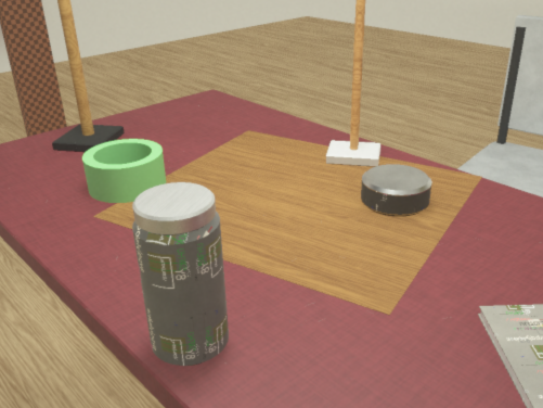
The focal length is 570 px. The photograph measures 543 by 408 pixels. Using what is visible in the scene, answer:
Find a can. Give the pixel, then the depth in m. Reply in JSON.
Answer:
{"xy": [396, 190], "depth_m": 0.670}

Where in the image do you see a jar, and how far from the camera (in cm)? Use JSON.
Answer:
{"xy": [181, 271], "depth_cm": 42.1}

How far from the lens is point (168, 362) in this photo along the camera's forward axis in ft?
1.526

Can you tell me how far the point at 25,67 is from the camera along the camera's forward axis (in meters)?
2.382

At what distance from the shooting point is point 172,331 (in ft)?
1.466

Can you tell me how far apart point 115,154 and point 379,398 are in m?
0.517

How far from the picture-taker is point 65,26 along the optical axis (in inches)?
33.04

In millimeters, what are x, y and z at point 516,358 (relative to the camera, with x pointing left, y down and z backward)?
(-196, 124, -454)

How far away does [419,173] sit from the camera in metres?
0.711

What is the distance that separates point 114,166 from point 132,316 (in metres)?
0.252

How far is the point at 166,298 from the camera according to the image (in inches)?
17.04

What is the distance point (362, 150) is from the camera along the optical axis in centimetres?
83.4

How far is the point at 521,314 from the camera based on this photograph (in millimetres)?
503

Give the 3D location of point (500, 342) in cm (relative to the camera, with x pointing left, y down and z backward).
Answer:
(-19.0, 11.5, -47.1)
